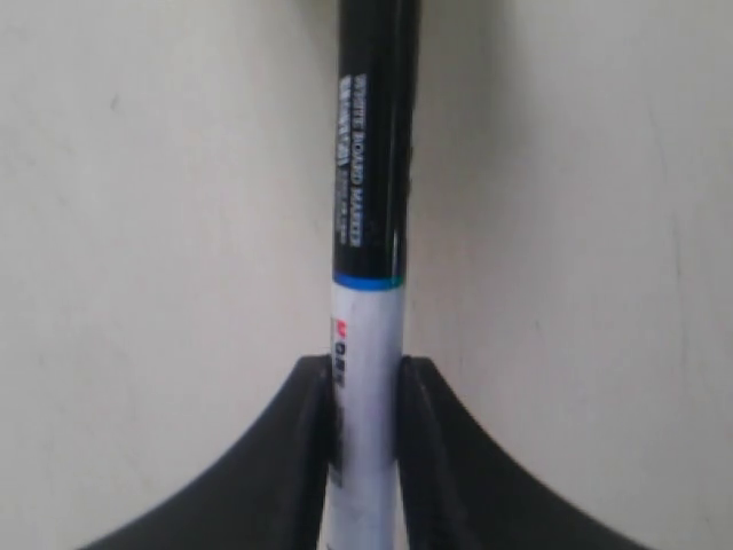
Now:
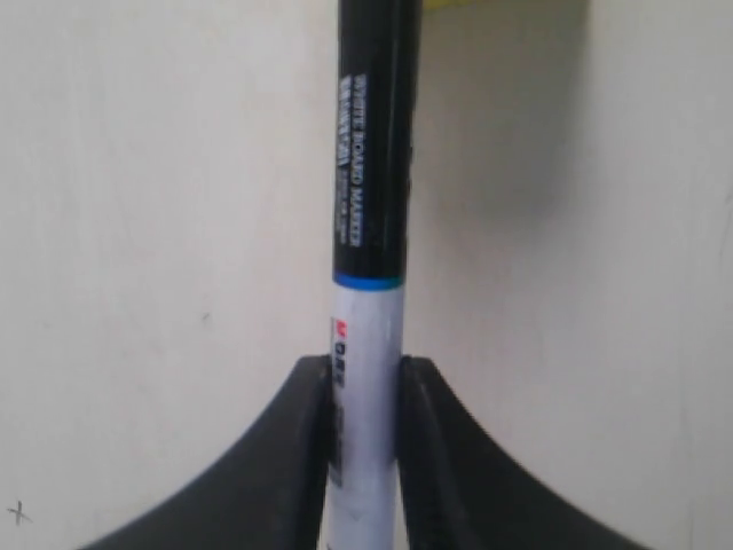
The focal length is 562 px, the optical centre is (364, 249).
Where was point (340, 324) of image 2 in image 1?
moved
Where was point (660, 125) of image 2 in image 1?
out of view
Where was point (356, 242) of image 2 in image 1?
moved
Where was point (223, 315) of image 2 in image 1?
[133, 90]
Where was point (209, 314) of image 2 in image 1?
[116, 92]
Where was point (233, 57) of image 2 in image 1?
out of view
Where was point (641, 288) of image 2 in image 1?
out of view
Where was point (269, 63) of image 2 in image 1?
out of view
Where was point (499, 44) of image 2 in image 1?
out of view
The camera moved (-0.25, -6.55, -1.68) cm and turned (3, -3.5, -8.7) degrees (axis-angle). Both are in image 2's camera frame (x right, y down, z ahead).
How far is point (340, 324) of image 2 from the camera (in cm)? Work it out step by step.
Same point in image 1: it moved, so can't triangulate
Estimated depth ≈ 10.6 cm
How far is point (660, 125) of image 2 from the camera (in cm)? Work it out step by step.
Same point in image 1: out of view, so can't triangulate
Estimated depth ≈ 15.9 cm
